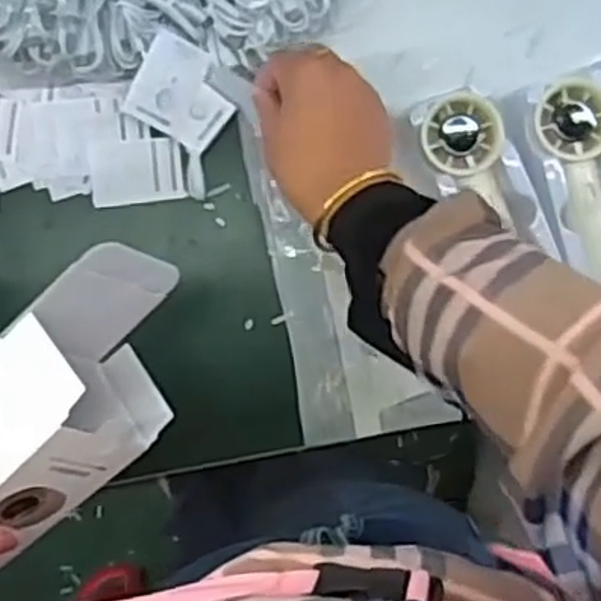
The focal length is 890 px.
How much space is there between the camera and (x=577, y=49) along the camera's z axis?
26.94 inches

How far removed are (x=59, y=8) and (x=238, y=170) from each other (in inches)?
6.70

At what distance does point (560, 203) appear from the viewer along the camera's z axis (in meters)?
0.624

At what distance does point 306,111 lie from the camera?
52.8 centimetres

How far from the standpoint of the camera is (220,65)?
2.076 feet

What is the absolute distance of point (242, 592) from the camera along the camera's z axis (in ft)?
1.290

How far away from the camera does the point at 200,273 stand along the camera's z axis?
26.41 inches

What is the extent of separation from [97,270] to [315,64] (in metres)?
0.193

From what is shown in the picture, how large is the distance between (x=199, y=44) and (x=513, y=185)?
0.805 ft

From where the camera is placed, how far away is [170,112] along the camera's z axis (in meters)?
0.633

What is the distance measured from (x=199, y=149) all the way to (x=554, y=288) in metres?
0.327

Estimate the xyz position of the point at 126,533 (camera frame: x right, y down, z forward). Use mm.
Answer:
(-268, 354, 1376)

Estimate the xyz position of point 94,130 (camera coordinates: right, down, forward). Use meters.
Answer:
(-0.151, -0.125, 0.641)

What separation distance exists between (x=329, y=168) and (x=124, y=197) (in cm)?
19.4

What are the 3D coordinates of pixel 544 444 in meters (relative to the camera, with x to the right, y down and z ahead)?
(0.096, 0.056, 0.356)

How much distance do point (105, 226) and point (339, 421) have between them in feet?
0.746

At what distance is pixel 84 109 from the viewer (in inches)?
25.16

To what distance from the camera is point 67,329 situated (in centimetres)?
45.3
